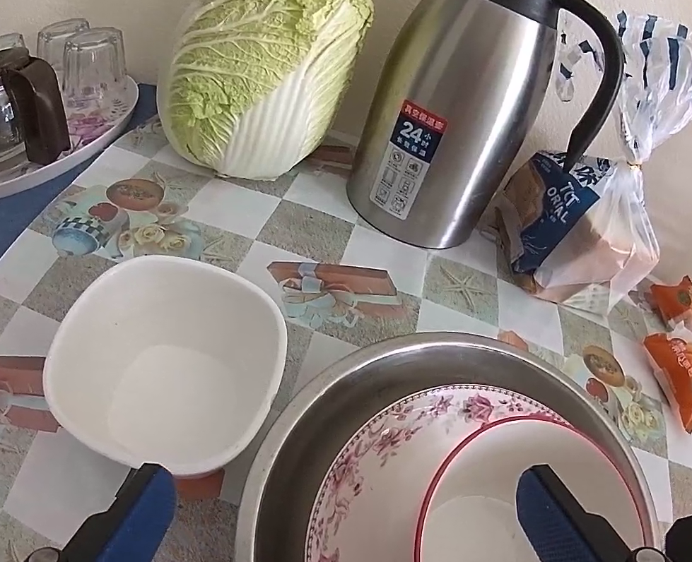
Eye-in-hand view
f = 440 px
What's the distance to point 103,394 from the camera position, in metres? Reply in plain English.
The depth of point 103,394 is 0.206 m.
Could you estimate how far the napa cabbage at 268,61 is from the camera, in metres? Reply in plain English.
The napa cabbage at 268,61 is at a depth of 0.262 m.
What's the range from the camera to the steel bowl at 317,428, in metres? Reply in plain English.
The camera is separated from the steel bowl at 317,428 by 0.184 m.
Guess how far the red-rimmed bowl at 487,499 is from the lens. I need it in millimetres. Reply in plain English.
The red-rimmed bowl at 487,499 lies at roughly 201 mm from the camera.
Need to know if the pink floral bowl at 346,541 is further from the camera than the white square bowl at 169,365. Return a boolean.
false
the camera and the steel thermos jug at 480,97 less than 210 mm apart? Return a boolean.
false
